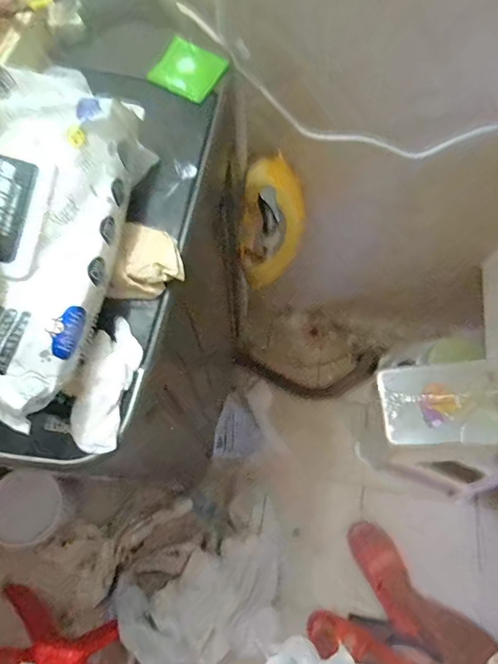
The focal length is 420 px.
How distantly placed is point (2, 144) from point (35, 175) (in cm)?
3.0

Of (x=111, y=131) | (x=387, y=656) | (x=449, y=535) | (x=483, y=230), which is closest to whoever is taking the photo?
(x=111, y=131)

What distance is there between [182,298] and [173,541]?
60.2 centimetres

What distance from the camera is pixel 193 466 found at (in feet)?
3.623

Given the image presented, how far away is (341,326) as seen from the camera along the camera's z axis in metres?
1.321

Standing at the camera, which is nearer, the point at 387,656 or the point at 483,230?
the point at 483,230

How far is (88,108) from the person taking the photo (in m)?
0.335

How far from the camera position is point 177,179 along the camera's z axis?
1.373 ft

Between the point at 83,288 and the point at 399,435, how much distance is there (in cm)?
27.0

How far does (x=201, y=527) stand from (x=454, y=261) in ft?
2.804

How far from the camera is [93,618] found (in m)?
1.001

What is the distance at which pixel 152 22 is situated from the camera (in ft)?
1.634

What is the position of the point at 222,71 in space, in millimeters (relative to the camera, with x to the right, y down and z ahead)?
(-28, -278, 452)

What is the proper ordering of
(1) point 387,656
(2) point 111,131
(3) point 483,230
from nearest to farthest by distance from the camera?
(2) point 111,131 → (3) point 483,230 → (1) point 387,656

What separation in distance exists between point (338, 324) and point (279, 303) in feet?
0.669

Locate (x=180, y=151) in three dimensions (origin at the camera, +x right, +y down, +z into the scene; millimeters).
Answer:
(-72, -191, 446)

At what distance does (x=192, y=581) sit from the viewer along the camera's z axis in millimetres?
893

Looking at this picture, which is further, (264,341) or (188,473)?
(264,341)

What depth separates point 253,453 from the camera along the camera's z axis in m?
1.118

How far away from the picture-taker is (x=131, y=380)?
365mm

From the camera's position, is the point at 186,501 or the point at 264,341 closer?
the point at 186,501

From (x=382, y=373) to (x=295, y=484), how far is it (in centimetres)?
86.6

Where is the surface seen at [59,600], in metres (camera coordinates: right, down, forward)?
(-0.443, 0.626, 0.988)
